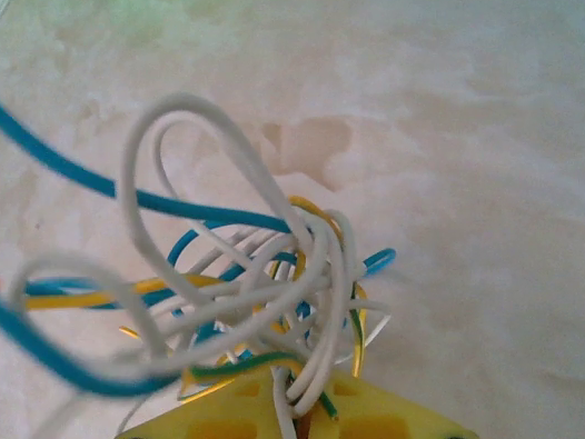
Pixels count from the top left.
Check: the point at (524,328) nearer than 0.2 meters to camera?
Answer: Yes
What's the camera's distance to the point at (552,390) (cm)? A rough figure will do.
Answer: About 10 centimeters
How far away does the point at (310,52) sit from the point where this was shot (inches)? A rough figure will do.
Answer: About 7 inches
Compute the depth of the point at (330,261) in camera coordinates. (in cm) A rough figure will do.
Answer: About 8 centimeters
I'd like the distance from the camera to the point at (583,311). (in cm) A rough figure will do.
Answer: About 10 centimeters
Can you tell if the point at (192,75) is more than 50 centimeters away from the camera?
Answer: No
